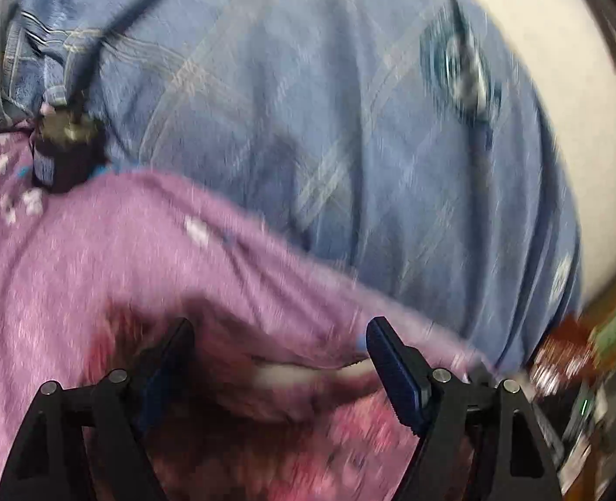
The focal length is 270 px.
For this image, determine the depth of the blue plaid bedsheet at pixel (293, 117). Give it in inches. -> 7.8 in
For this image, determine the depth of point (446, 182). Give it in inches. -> 10.3 in
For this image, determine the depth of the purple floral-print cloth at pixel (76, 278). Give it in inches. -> 4.2 in
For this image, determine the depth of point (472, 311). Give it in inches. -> 13.6 in
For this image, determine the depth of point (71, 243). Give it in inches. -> 4.5 in
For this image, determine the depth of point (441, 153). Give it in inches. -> 9.7 in
